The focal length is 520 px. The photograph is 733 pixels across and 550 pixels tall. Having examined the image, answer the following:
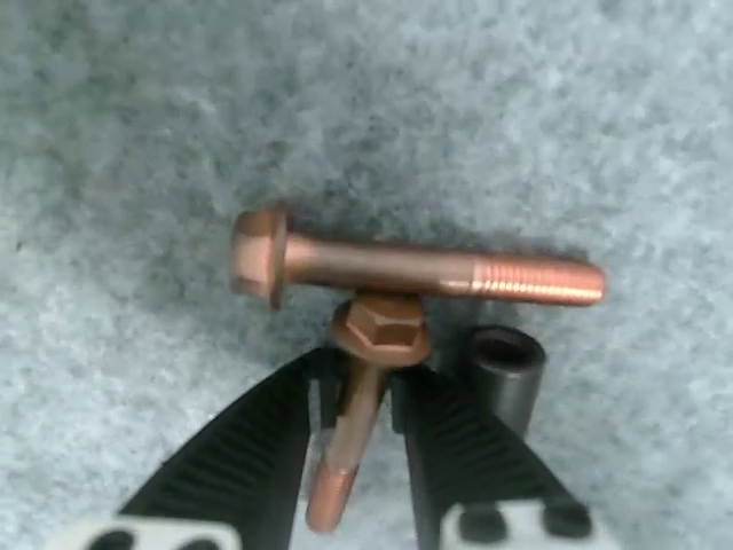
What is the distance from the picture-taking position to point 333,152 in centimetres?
9.8

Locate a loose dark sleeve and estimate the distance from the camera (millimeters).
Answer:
[504,374], 101 millimeters

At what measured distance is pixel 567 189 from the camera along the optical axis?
0.104 meters

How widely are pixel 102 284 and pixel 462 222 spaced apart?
7.7 cm

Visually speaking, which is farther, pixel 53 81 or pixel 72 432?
pixel 72 432

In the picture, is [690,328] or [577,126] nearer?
[577,126]

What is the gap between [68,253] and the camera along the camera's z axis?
10.6 centimetres

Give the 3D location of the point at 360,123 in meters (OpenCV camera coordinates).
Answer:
(-0.001, -0.028, 0.096)

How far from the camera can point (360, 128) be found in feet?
0.316

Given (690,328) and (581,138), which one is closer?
(581,138)

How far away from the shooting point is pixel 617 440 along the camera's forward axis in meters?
0.135

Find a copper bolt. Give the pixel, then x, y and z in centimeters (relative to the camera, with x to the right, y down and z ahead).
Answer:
[380, 328], at (0.3, 1.0, 9.4)

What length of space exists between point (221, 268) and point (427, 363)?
0.052m

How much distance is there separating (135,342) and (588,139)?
10.4 cm

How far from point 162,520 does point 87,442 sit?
0.067 meters

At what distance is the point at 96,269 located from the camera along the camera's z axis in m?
0.108

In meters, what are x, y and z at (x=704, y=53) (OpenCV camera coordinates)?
(0.062, -0.040, 0.093)

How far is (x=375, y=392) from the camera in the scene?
0.360 ft

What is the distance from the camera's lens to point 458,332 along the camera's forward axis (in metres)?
0.118
